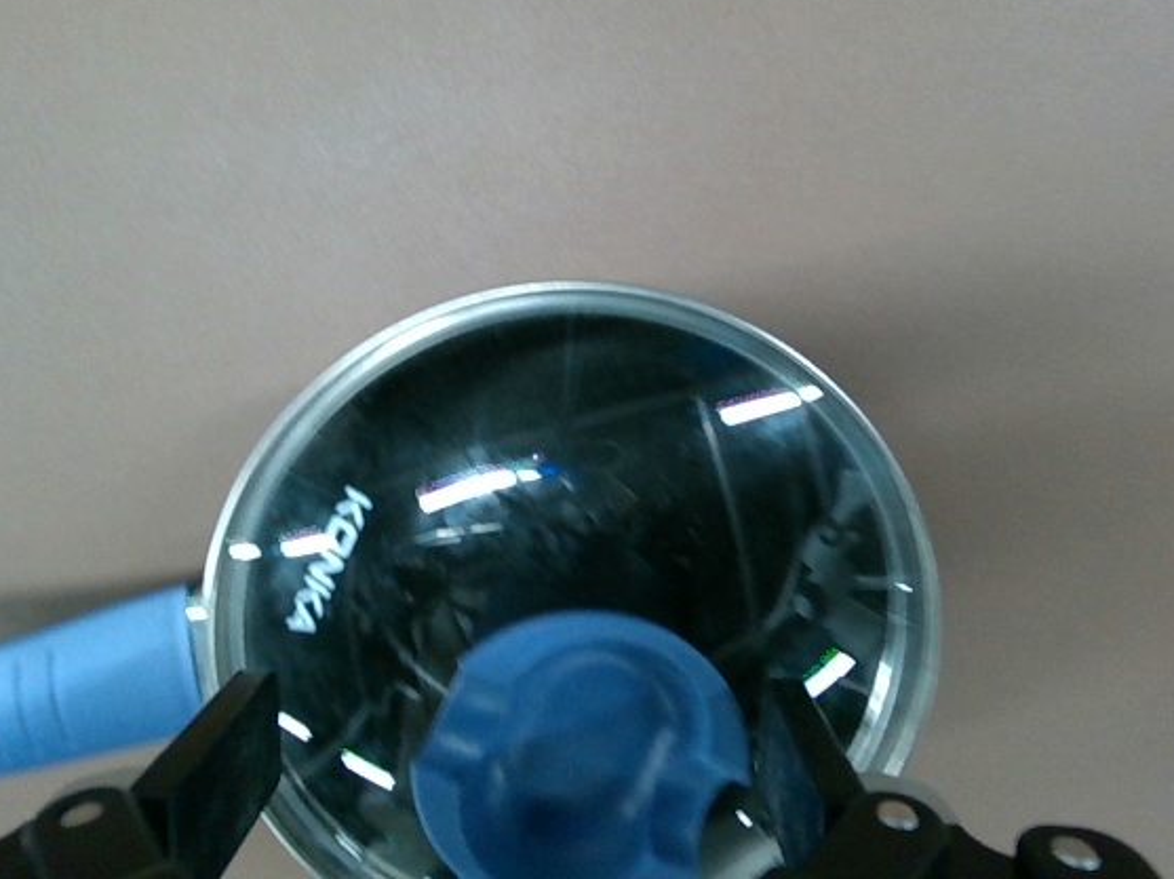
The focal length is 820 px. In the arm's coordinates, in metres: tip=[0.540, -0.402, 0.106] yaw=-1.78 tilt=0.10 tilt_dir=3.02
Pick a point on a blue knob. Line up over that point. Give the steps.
Blue knob: at (578, 755)
Spot straight below the gripper: (522, 691)
Offset right in the image ~ 0.010 m
Offset up in the image ~ -0.001 m
Image right, in the arm's axes = (cos(yaw), sin(yaw)) = (cos(-1.78), sin(-1.78)) = (-0.208, -0.978)
Image up, in the arm's axes = (-sin(yaw), cos(yaw)) = (0.978, -0.208)
Move = offset right * image right + offset up * image up = 0.010 * (-0.208, -0.978) + (-0.001) * (0.978, -0.208) = (-0.003, -0.010) m
New position = tip + move = (0.540, -0.402) + (-0.003, -0.010) = (0.537, -0.412) m
Length of the move = sqrt((-0.003)**2 + (-0.010)**2) = 0.010 m
Lined up before the move (within 0.02 m)? 0.010 < 0.02, so yes
